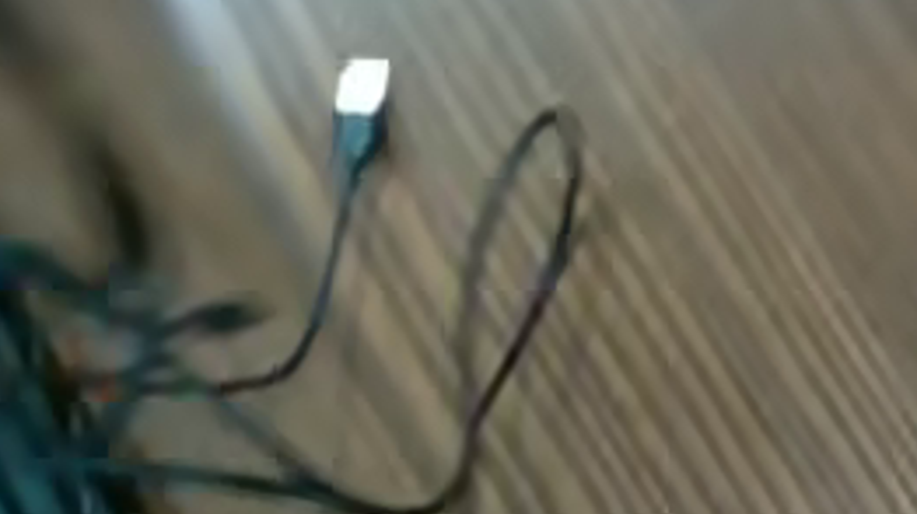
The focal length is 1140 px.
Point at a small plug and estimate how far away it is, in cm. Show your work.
Pixel: (362, 85)
Edge pixels: (360, 61), (360, 169)
Apparent span = 169 - 61 = 108 px
Physical span ≈ 3.3 cm
Distance = focal length * physical span / apparent span = 1140 * 3.3 / 108 = 34.8 cm
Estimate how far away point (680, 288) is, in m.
0.327
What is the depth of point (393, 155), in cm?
34.6
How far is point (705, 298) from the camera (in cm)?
32.5
